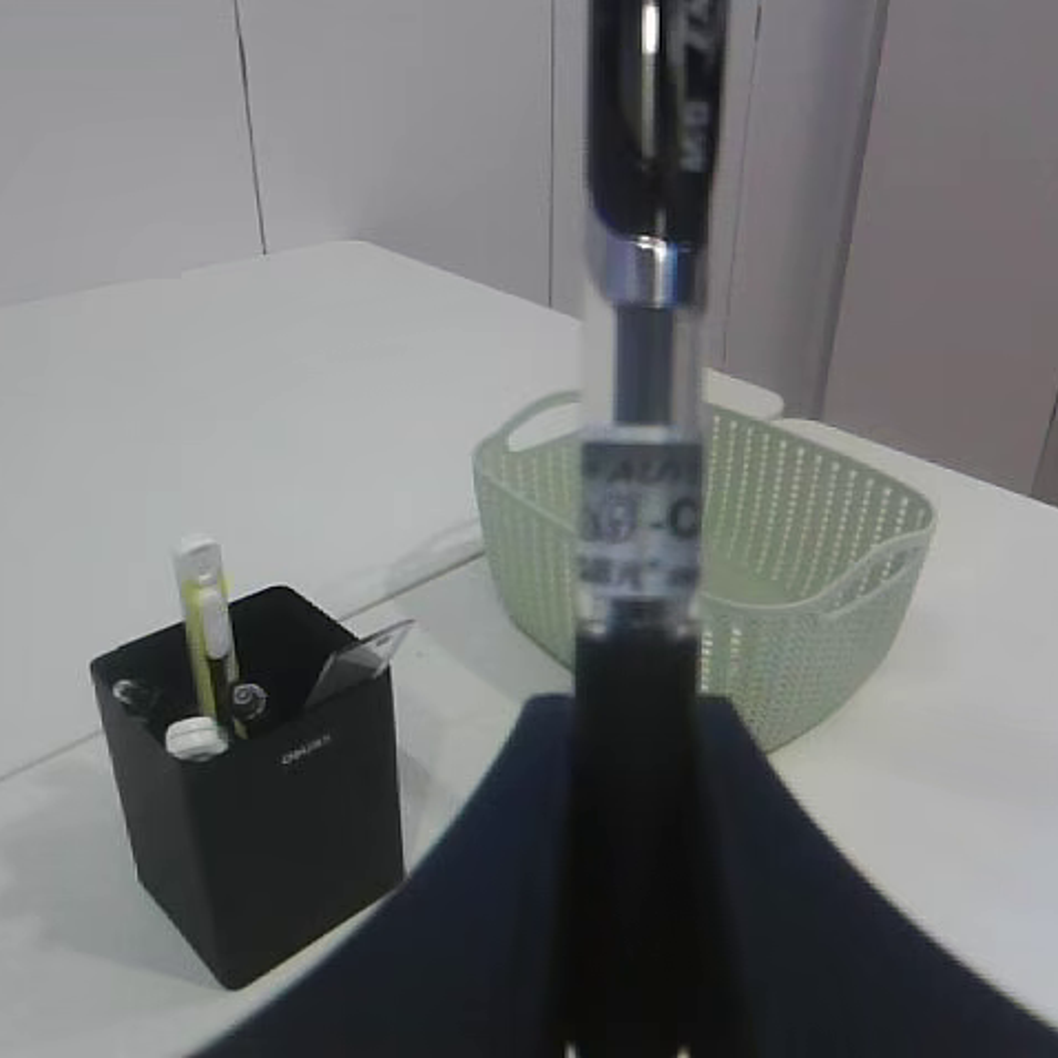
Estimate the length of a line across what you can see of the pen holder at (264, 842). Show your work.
Real size ≈ 9.8 cm
Opposite edges: (124, 817), (396, 754)
Size in the image = √((396 - 124)² + (817 - 754)²) = 279 px
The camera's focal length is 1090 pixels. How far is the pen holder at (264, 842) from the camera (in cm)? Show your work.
Distance from the camera = focal length · real size / size in the image = 1090 · 9.8 / 279 = 38.3 cm
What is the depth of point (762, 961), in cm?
7.2
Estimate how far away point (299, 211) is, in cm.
111.2
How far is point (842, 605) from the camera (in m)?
0.449
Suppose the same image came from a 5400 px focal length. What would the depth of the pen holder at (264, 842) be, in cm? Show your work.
Distance from the camera = focal length · real size / size in the image = 5400 · 9.8 / 279 = 189.7 cm
